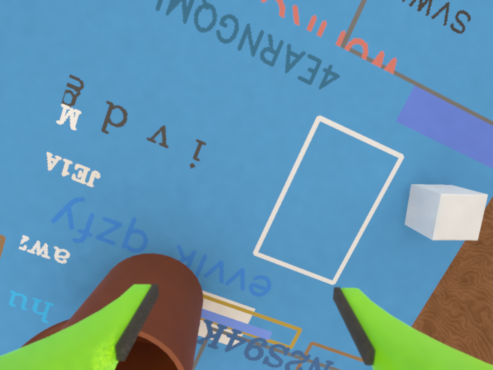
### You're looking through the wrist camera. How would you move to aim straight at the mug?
Left 4.8 cm / down 5.9 cm

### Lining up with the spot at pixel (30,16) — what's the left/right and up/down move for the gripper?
Left 14.4 cm / up 12.3 cm

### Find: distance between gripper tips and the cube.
About 17.1 cm

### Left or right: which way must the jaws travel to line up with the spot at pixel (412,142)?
Right

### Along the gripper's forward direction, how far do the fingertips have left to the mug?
About 5.9 cm

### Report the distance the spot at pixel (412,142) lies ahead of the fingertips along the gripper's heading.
About 13.5 cm

